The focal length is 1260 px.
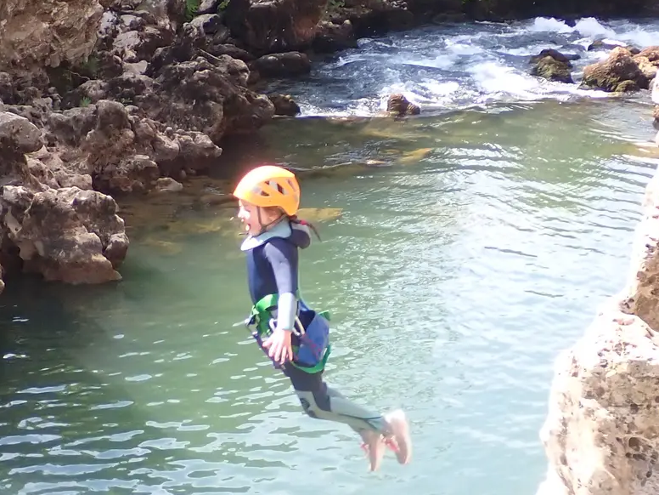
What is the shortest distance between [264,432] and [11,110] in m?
9.17

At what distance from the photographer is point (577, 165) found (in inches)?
943

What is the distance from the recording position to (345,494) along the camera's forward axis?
12.8 meters

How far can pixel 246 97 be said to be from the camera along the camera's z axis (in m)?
27.1

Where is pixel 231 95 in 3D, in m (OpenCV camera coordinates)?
(-2.06, -3.17, 26.46)

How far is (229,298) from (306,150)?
27.6ft

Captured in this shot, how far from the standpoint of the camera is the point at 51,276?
18871 millimetres

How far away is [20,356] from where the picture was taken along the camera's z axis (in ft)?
54.0

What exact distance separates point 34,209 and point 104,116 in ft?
14.1

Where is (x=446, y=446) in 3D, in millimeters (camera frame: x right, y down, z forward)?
(1250, 2146, 13635)

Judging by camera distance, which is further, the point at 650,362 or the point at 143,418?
the point at 143,418

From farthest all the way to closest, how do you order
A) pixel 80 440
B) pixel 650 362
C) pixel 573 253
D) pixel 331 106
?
pixel 331 106, pixel 573 253, pixel 80 440, pixel 650 362

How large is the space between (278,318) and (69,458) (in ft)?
20.4

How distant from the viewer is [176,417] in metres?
14.6

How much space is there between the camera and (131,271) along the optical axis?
19.3m

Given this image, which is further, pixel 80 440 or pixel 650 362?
pixel 80 440

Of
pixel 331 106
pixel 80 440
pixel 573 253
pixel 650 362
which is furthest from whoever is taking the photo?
pixel 331 106

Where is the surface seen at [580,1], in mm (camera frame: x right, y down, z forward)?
(7916, -7781, 40898)

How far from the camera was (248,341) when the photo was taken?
16559 mm

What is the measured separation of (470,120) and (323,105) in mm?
3631

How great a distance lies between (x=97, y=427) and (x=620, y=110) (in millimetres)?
17309

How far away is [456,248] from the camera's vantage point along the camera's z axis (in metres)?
19.6
